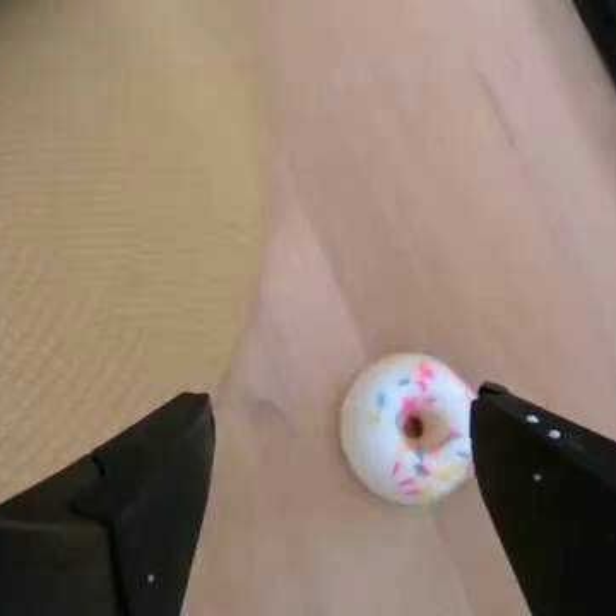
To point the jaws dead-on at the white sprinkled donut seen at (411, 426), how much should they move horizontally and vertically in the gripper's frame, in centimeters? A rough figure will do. right by 3 centimeters and down by 4 centimeters
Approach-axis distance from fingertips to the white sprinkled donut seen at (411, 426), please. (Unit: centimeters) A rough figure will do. about 6 centimeters
